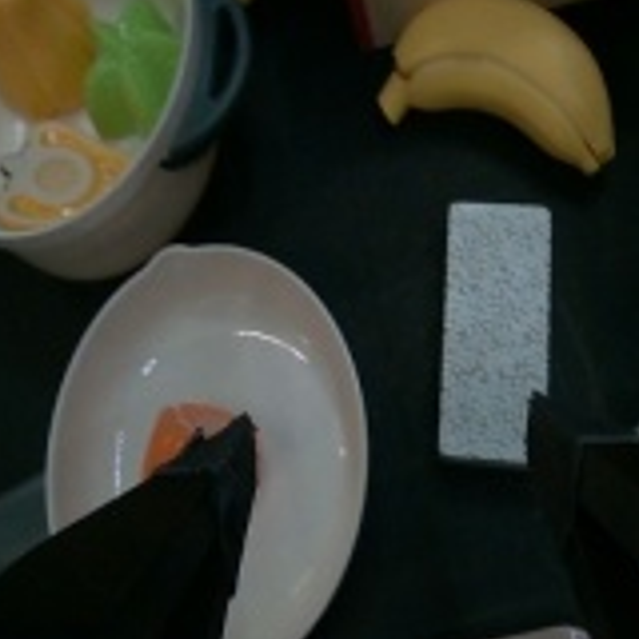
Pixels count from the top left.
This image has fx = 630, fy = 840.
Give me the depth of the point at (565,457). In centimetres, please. 12.1cm
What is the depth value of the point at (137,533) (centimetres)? 9.4cm
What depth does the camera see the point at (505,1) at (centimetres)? 25.4cm
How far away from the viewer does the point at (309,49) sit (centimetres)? 30.2cm
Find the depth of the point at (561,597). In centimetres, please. 22.2cm
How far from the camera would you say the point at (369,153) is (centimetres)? 28.2cm
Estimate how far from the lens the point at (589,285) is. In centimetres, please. 24.8cm
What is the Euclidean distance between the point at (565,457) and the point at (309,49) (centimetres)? 22.1cm
